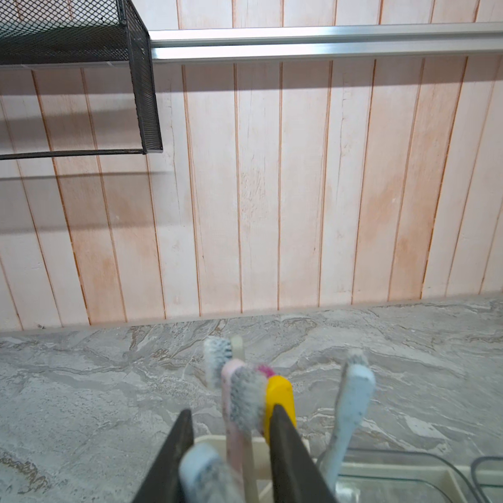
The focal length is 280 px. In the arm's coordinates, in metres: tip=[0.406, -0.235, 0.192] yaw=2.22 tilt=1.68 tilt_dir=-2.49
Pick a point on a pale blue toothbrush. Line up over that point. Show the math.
Pale blue toothbrush: at (205, 473)
Going straight down, the gripper lands at: (231, 416)
Gap right in the image ≈ -0.006 m
Gap up in the image ≈ -0.027 m
Image right, in the arm's axes = (cos(yaw), sin(yaw)) = (cos(2.22), sin(2.22)) = (-0.605, 0.797)
Image up, in the arm's axes = (-sin(yaw), cos(yaw)) = (-0.797, -0.605)
Move = gap right × image right + gap up × image up = -0.006 × (-0.605, 0.797) + (-0.027) × (-0.797, -0.605) = (0.025, 0.012) m
Target = tip + move = (0.406, -0.235) + (0.025, 0.012) = (0.431, -0.223) m
Distance to move = √(0.025² + 0.012²) = 0.028 m
Already lined up (within 0.02 m)? 0.028 ≥ 0.02, so no
